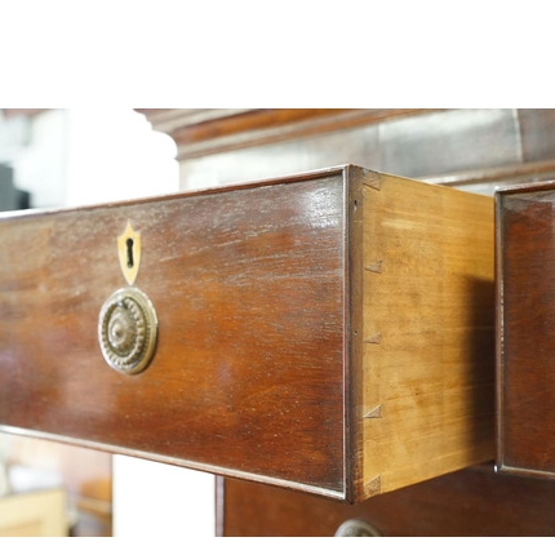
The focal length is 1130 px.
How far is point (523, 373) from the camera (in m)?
0.604
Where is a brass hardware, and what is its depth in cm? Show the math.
Location: (128, 331)
Edges: (128, 288), (128, 373)
Apparent span = 373 - 288 = 85 px
Real span ≈ 5.1 cm
Distance = focal length * real span / apparent span = 1130 * 5.1 / 85 = 67.8 cm
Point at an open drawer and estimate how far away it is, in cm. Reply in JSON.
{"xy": [253, 329], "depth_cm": 61.5}
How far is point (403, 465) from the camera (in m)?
0.600
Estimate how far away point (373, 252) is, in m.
0.576
